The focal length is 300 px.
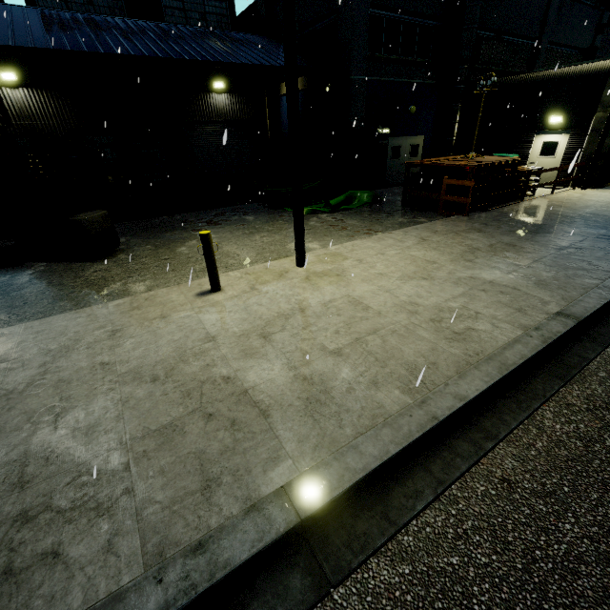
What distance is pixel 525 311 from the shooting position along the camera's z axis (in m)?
5.01

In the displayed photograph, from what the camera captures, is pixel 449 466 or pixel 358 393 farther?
pixel 358 393

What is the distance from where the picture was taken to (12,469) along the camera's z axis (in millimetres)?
2893

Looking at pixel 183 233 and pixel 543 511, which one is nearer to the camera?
pixel 543 511

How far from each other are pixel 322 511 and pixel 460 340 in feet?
9.98

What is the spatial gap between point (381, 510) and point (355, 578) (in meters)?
0.52

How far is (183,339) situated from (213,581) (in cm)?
318

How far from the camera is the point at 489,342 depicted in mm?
4312

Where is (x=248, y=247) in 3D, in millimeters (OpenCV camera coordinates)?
(-1681, -1709, 9039)

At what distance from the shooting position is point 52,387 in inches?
152

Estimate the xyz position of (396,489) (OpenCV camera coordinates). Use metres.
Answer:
(0.83, 1.68, 2.78)

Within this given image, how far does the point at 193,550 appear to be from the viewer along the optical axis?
224 centimetres

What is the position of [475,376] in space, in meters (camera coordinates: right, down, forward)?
(2.06, 0.87, 3.69)

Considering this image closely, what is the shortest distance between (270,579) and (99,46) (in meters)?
15.9

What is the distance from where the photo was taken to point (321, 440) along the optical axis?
3.03 meters

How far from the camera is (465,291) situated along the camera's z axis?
5715 millimetres

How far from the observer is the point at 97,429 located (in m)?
3.26

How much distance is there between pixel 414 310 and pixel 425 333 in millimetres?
689

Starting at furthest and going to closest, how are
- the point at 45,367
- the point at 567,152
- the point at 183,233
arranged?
the point at 567,152
the point at 183,233
the point at 45,367

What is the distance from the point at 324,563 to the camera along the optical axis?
2.32m

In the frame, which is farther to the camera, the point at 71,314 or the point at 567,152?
the point at 567,152

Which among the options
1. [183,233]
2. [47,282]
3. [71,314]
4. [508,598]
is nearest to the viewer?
[508,598]

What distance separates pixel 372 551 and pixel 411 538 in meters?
0.36
